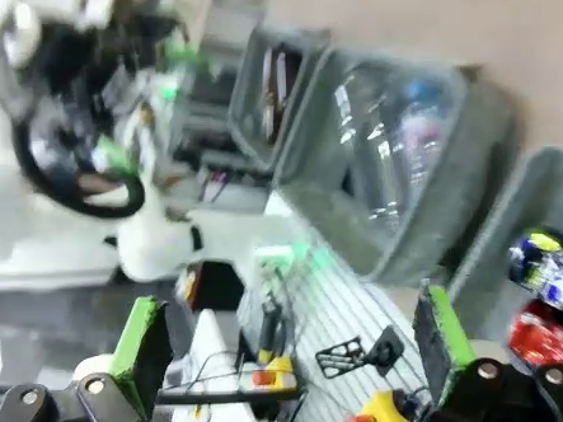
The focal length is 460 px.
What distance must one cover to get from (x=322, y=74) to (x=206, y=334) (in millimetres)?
850

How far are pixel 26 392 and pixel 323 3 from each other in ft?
2.689

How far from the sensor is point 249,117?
0.932 metres

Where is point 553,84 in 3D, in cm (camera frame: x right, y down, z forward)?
(26.1, -11.9, 38.1)

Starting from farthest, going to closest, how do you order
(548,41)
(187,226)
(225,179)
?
(225,179) → (187,226) → (548,41)

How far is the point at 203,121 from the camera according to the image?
2.351 meters

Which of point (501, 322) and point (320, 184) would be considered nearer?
point (501, 322)

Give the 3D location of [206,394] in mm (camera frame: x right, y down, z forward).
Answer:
(-127, 315, 746)

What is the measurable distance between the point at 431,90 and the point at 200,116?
197.6cm

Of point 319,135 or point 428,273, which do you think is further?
point 319,135

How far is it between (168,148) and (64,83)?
1.926m

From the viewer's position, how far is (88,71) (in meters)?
0.352

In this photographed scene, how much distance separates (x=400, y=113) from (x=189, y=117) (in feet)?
6.255

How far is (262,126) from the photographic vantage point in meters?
0.911

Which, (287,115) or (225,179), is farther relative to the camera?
(225,179)

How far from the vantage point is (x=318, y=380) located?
93.0 centimetres

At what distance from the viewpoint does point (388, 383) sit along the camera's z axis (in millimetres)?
746

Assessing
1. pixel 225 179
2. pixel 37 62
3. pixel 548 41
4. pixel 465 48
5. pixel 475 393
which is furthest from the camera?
pixel 225 179

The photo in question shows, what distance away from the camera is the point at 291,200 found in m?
0.598

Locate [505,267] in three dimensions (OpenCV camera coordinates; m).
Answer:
(0.201, 0.052, 0.383)

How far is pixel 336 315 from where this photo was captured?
2.975 ft

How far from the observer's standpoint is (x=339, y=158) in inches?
25.94

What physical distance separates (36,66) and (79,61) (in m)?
0.039
